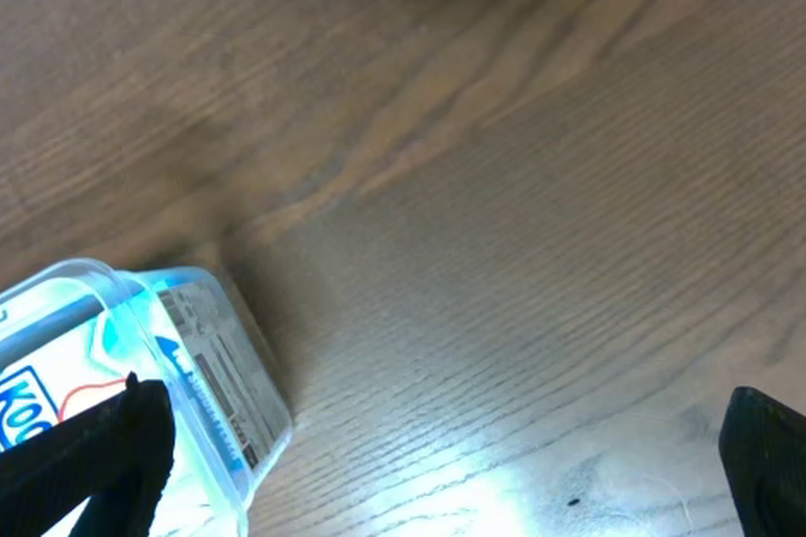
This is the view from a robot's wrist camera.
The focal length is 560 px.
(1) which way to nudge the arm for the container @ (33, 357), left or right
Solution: Compared with the jaws, the container @ (33, 357) is off to the left.
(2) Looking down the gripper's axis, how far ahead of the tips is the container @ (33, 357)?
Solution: To be level with the container @ (33, 357), the gripper must still advance 15.2 centimeters.
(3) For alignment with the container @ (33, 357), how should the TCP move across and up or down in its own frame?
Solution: The alignment correction needed for the container @ (33, 357) in the gripper frame is 20.9 centimeters to the left and 10.5 centimeters down.
